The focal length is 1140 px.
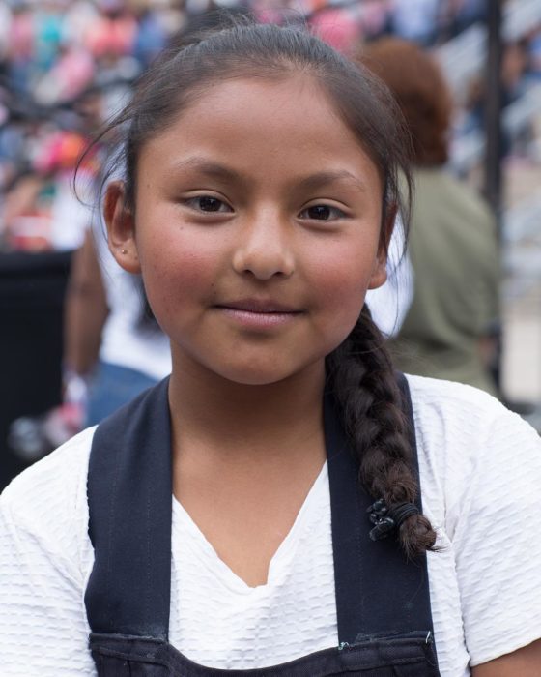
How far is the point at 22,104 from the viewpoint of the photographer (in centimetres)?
459

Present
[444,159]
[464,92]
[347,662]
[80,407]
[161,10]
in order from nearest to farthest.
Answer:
1. [347,662]
2. [444,159]
3. [80,407]
4. [464,92]
5. [161,10]

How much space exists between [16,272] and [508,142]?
3.29 metres

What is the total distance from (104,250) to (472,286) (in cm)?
102

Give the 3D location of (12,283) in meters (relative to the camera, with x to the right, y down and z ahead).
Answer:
(-0.93, -0.20, 4.09)

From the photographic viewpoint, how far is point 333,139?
1.28m

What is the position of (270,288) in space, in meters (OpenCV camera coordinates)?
(0.00, -0.05, 1.23)

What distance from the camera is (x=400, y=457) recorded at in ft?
4.32

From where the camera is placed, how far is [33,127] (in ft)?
15.1

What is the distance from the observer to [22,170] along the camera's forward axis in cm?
665

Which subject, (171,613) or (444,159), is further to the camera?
(444,159)

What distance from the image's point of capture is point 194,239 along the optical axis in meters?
1.26

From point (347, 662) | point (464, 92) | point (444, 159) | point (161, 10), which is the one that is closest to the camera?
point (347, 662)

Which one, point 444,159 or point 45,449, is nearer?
point 444,159

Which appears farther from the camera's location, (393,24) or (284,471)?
(393,24)

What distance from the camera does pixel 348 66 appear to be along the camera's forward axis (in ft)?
4.62

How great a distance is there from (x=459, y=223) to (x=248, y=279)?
76.0 inches

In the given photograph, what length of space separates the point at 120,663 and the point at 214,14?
0.91 meters

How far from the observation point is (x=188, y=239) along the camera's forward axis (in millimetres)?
1262

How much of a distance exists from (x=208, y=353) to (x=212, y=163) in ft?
0.70

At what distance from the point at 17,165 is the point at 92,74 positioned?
14.2 ft

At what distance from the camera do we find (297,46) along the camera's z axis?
1.38 m

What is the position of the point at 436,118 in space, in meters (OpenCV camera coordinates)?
(0.44, -0.59, 3.04)
